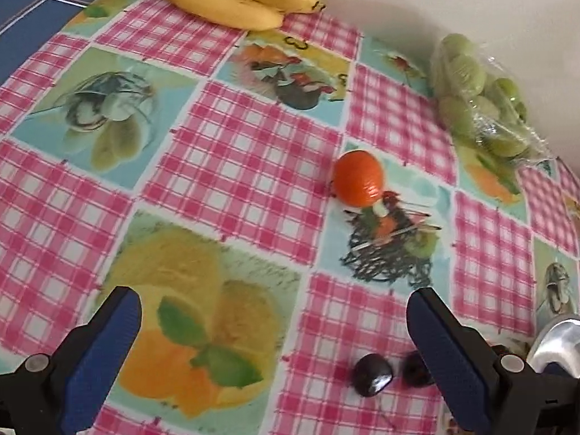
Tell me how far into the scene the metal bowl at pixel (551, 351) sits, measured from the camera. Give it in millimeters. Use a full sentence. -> Looking through the camera, the metal bowl at pixel (551, 351) is about 238 millimeters away.
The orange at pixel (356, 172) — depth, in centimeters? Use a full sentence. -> In camera coordinates, the orange at pixel (356, 172) has a depth of 23.2 centimeters.
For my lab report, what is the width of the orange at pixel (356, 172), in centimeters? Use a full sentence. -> The breadth of the orange at pixel (356, 172) is about 3.7 centimeters.
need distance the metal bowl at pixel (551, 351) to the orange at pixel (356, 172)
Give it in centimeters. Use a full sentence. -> A string stretched from the metal bowl at pixel (551, 351) to the orange at pixel (356, 172) would measure 28.2 centimeters.
